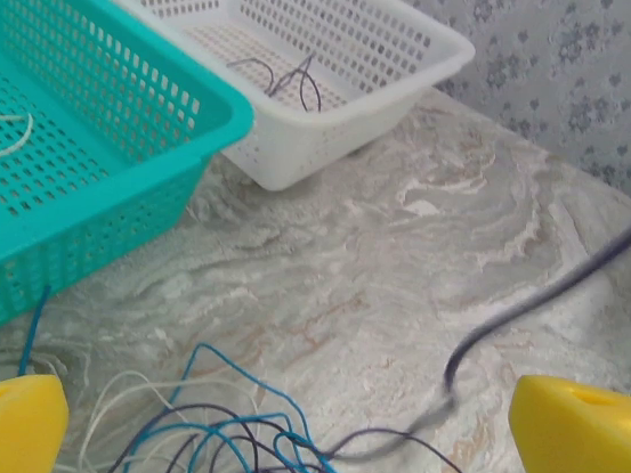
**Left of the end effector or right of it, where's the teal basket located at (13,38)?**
left

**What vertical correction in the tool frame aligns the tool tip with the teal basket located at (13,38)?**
0.058 metres up

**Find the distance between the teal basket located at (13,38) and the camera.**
0.401 metres

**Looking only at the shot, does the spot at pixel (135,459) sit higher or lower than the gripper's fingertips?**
lower

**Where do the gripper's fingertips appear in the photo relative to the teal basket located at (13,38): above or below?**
below

